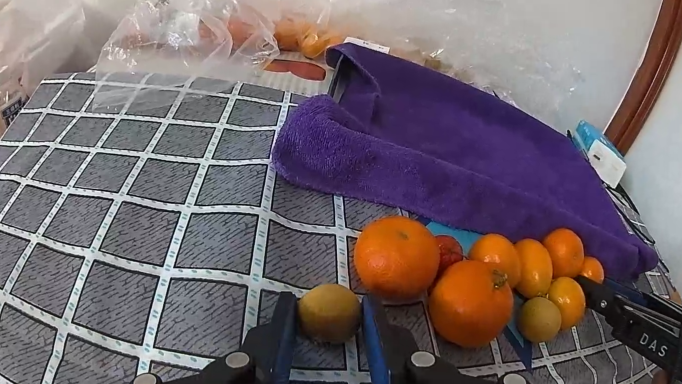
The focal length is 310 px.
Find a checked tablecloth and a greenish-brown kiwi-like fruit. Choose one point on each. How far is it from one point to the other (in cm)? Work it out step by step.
Checked tablecloth: at (108, 226), depth ≈ 12.9 cm
Greenish-brown kiwi-like fruit: at (329, 312), depth ≈ 11.2 cm
Offset in the image plane ≈ 11.8 cm
Depth offset = 12.9 - 11.2 = 1.7 cm
Straight-line distance = √(offset in the image plane² + depth offset²) = √(11.8² + 1.7²) = 11.9 cm
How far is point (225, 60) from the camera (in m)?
0.236
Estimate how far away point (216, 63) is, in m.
0.233
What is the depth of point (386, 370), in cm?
7.5
